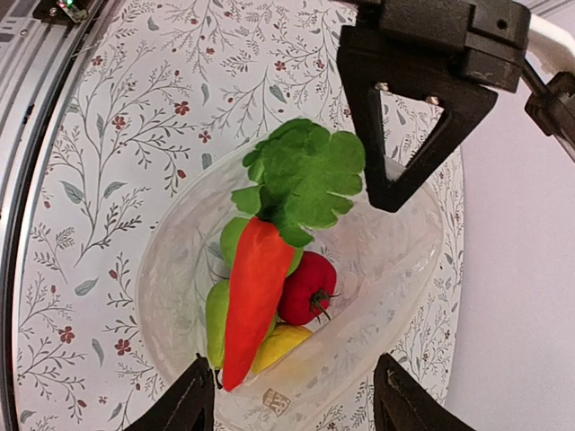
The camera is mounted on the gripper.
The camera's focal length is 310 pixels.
**How wide is the carrot where the fingers would close on it (centimetres)?**
about 3.4 centimeters

**checking depth order, the carrot or the red fruit at pixel (310, 287) nearer the camera?**
the carrot

**How distant is the lemon at pixel (286, 337) from the red fruit at pixel (310, 287) (centimetres)?**
about 5.8 centimeters

